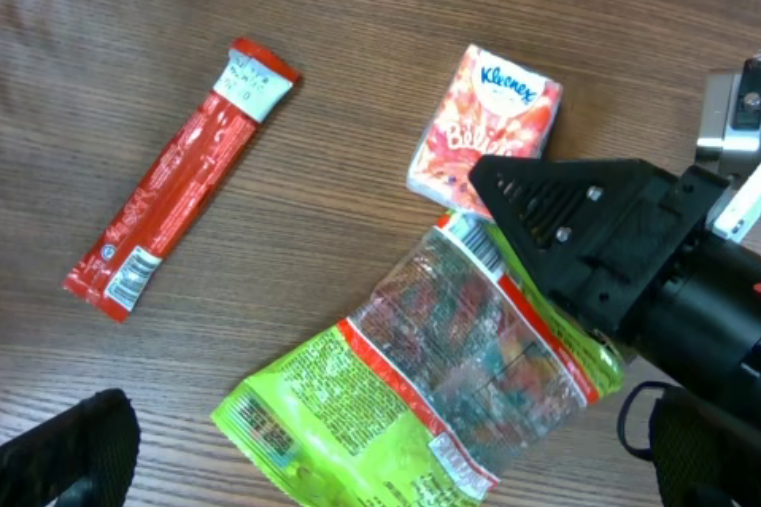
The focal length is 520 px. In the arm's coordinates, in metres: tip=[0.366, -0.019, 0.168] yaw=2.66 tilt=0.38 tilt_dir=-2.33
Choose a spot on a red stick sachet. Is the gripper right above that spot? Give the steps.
Red stick sachet: pixel (107, 278)
Spot straight below the gripper: (358, 268)
Gap right in the picture ≈ -0.123 m
Gap up in the picture ≈ -0.004 m
Picture right, in the arm's axes = (cos(yaw), sin(yaw)) = (cos(2.66), sin(2.66)) = (-0.886, 0.463)
Picture up, in the arm's axes = (-sin(yaw), cos(yaw)) = (-0.463, -0.886)
Move = gap right × picture right + gap up × picture up = -0.123 × (-0.886, 0.463) + (-0.004) × (-0.463, -0.886) = (0.111, -0.053) m
Goal = tip + move = (0.366, -0.019) + (0.111, -0.053) = (0.477, -0.072) m
Distance to move = √(0.111² + (-0.053)²) = 0.123 m
Lined up (within 0.02 m)? 0.123 ≥ 0.02, so no
